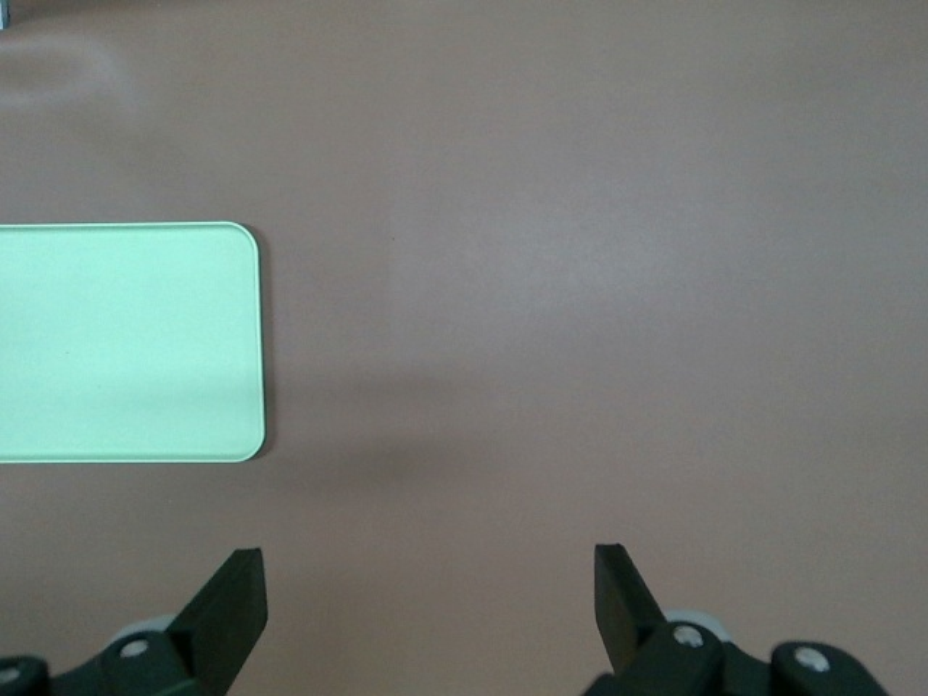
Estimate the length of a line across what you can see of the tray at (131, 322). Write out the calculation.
Real size ~ 26.7 cm
Opposite edges: (131, 224), (131, 461)
Size in the image = 461 - 224 = 237 px
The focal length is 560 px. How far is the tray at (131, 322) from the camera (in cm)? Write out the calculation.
Distance from the camera = focal length * real size / size in the image = 560 * 26.7 / 237 = 63.1 cm
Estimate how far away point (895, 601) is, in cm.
62.6
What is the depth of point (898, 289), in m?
0.60
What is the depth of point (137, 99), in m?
0.60
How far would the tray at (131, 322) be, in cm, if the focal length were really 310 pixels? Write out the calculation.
Distance from the camera = focal length * real size / size in the image = 310 * 26.7 / 237 = 34.9 cm
